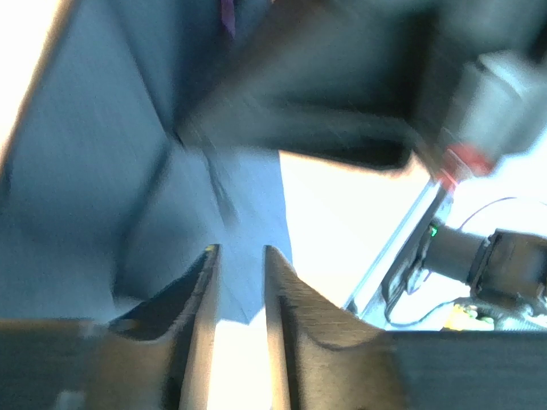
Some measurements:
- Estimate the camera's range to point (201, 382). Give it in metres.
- Around 0.09 m.
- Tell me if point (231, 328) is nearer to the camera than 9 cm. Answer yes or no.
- No.
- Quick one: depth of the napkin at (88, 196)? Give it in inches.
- About 5 in.
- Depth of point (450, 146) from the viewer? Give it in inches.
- It's about 4 in away.
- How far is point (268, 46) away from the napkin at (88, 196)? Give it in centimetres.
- Roughly 7 cm.
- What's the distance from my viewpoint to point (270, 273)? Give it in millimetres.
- About 115 mm.
